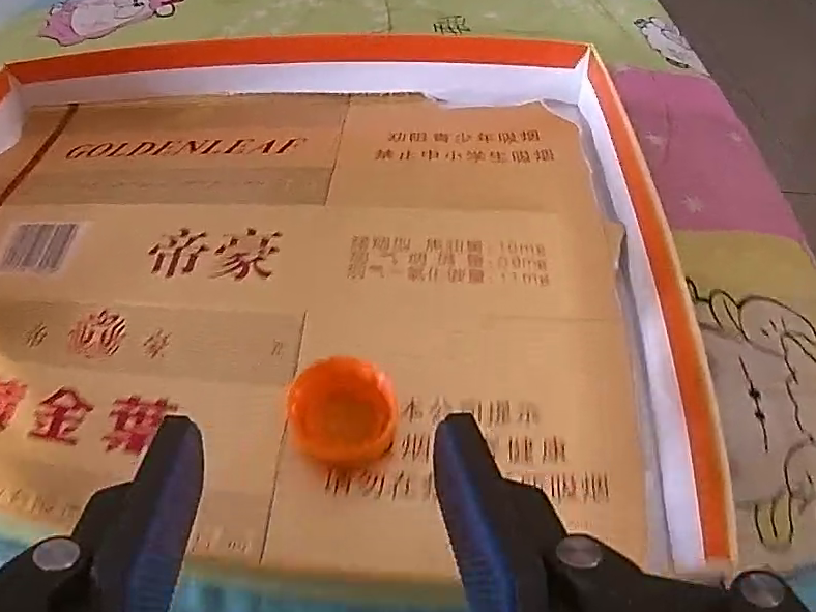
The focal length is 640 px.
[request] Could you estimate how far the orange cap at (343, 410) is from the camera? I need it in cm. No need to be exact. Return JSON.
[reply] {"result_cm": 17}
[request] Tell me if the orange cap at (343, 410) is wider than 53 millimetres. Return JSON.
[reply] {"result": false}
